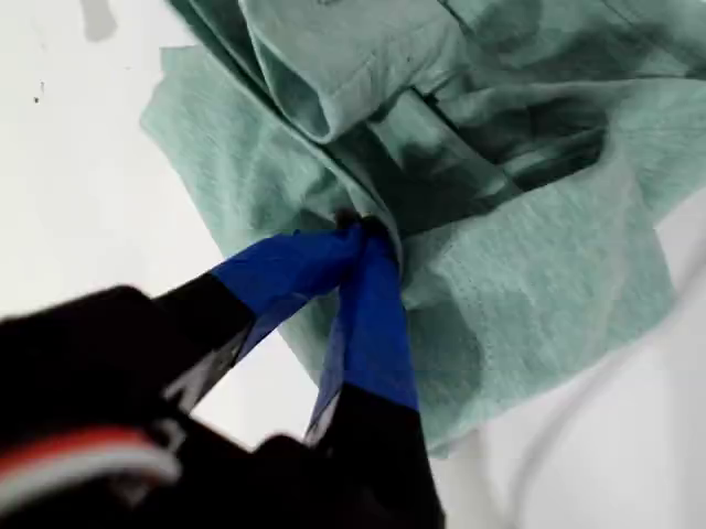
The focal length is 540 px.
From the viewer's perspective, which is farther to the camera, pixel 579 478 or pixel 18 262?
pixel 18 262

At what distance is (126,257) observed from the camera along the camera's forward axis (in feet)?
0.874

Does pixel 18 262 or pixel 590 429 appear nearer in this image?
pixel 590 429

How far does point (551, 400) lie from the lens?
0.201 metres

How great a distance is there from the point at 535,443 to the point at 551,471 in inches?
0.46

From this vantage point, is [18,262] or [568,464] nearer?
[568,464]

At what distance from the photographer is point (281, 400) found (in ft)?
0.809

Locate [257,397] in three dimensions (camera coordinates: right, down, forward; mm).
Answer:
(-43, 62, 251)

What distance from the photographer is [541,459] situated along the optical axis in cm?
20.6

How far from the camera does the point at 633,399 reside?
0.627 feet

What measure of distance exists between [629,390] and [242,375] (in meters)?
0.160

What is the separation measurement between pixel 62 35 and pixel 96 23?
0.86 inches

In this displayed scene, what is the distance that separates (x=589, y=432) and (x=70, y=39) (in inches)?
11.00

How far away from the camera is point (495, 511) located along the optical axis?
216 millimetres

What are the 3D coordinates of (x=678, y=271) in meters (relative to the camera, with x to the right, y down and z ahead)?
(0.108, 0.002, 0.179)

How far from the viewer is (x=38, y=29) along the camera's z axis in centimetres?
26.0

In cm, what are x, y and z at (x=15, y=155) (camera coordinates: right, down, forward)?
(-17.2, -5.6, 28.2)

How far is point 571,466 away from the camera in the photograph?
20.2 centimetres

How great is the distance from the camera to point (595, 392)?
0.641 ft

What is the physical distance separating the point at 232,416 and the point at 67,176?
14.4 centimetres

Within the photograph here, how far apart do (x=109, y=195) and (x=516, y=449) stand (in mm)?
215
